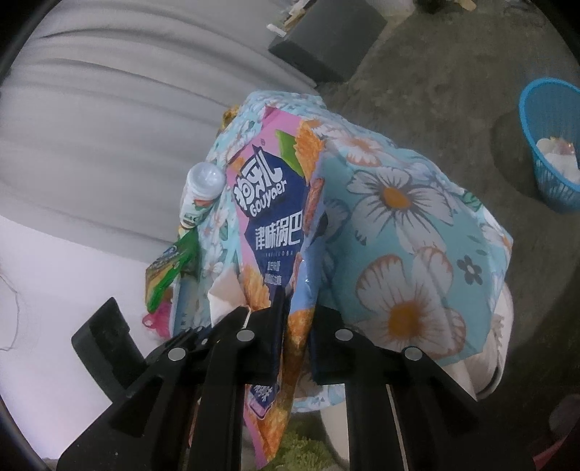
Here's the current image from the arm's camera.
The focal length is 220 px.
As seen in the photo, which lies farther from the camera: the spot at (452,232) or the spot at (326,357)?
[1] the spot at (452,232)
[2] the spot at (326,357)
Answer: [1] the spot at (452,232)
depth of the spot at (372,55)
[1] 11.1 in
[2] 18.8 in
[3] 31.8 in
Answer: [3] 31.8 in
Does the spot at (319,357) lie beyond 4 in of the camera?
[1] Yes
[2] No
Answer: [2] No
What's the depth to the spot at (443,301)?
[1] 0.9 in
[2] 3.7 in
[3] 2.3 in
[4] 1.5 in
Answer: [2] 3.7 in
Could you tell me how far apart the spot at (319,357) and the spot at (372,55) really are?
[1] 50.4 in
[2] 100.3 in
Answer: [1] 50.4 in
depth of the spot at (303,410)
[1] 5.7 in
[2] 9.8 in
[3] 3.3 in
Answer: [1] 5.7 in
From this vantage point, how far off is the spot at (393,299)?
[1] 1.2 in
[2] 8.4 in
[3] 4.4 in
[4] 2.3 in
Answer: [3] 4.4 in
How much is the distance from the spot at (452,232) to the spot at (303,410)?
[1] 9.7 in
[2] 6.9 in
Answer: [2] 6.9 in
